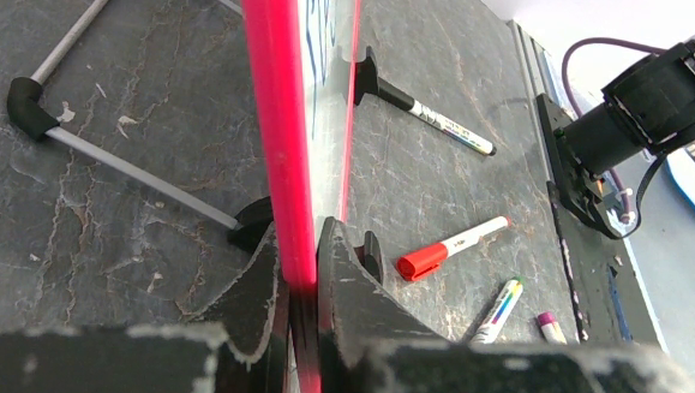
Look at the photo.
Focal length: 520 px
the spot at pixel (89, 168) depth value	7.7 inches
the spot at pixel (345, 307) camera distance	3.4 inches
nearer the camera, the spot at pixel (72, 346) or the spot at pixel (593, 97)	the spot at pixel (72, 346)
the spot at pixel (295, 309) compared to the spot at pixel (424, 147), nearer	the spot at pixel (295, 309)
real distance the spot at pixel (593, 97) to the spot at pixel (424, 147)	23.6 inches
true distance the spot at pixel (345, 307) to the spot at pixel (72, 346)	2.2 inches
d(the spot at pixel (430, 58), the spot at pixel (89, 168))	14.2 inches
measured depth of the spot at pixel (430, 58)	19.2 inches
